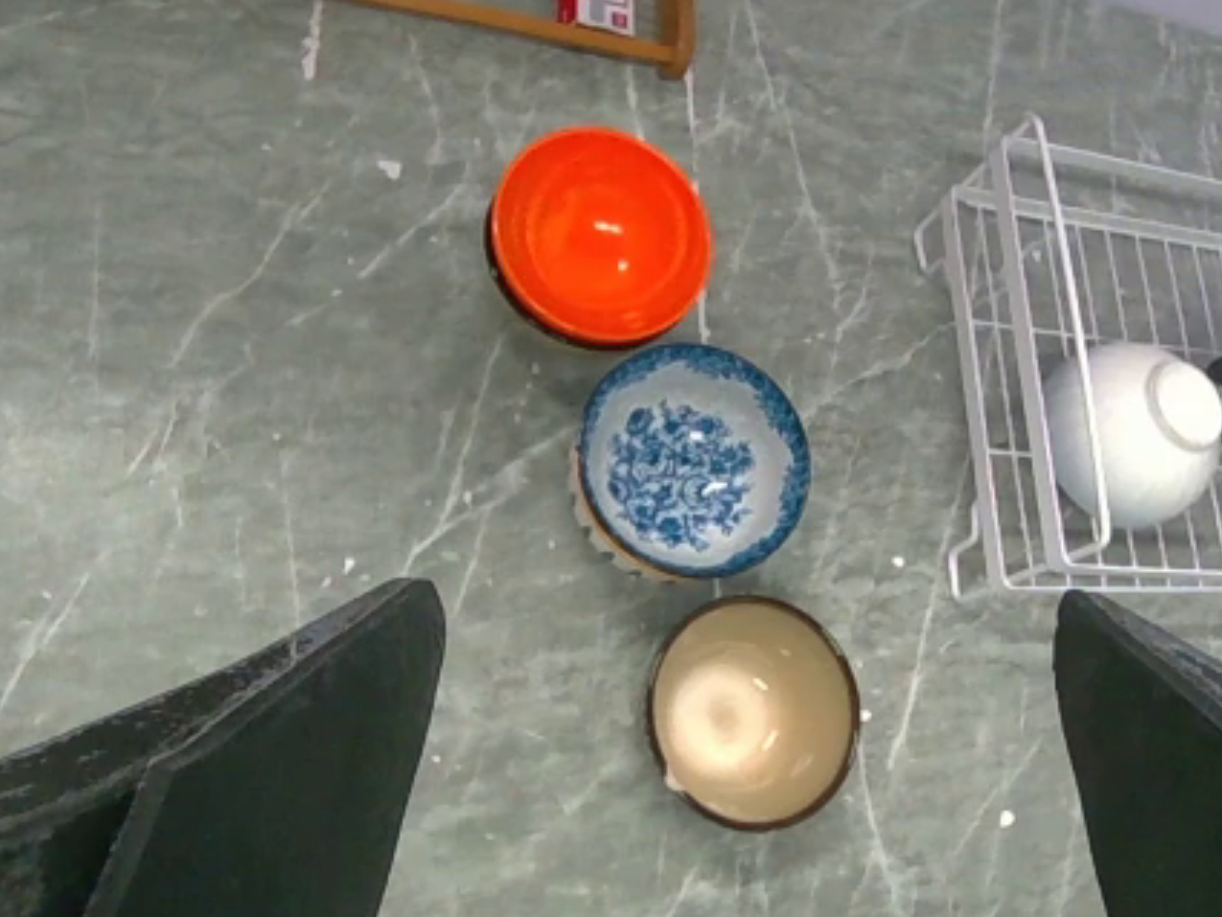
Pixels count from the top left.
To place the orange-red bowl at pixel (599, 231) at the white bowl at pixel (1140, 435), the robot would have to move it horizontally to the right in the image.
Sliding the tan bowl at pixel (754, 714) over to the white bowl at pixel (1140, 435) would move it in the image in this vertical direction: up.
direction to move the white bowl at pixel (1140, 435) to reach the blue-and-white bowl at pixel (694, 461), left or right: left
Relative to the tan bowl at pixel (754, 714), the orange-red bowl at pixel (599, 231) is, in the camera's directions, 3.2 in to the left, 9.9 in up and 0.0 in forward.
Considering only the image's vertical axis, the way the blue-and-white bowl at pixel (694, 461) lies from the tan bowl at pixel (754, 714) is up.
